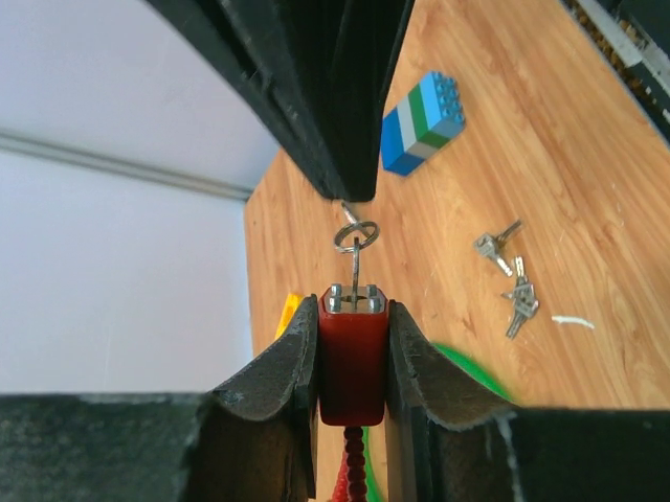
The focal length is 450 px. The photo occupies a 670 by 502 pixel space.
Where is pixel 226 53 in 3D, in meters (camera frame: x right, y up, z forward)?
(-0.026, 0.048, 0.112)

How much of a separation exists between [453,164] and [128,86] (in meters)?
0.608

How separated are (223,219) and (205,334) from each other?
0.272 meters

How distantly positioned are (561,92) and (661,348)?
209 millimetres

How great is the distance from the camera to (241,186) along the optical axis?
1030 millimetres

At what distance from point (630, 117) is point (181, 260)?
0.781 meters

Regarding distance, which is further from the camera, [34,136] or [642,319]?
[34,136]

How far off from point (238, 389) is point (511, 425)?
0.052 meters

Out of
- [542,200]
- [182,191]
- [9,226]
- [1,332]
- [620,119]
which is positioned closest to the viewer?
[620,119]

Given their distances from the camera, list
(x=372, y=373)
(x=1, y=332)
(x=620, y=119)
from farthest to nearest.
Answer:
(x=1, y=332), (x=620, y=119), (x=372, y=373)

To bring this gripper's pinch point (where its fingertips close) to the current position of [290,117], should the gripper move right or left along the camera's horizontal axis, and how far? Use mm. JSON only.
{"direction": "left", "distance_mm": 19}

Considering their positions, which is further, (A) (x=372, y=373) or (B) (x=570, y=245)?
(B) (x=570, y=245)

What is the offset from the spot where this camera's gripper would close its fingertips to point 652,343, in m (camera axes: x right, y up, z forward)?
(0.191, -0.039, 0.120)

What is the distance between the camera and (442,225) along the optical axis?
45.1cm

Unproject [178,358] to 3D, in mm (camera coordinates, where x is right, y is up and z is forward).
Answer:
(-267, -184, 789)

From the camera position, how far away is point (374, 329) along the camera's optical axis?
0.112 meters

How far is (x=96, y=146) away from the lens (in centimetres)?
88.6

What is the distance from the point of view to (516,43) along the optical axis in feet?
1.322

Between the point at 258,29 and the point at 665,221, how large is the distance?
28.6cm

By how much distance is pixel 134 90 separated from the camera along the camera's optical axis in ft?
2.602

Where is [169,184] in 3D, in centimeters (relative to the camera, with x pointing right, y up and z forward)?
(-34.4, 13.8, 96.4)

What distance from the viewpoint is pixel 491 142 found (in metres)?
0.411

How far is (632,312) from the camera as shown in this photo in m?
0.281

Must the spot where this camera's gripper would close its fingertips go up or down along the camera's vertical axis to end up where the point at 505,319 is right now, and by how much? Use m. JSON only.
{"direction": "down", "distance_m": 0.038}

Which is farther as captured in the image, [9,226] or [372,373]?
[9,226]

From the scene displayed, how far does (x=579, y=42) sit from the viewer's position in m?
0.347

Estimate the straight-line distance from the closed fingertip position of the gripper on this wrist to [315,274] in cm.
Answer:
52.4
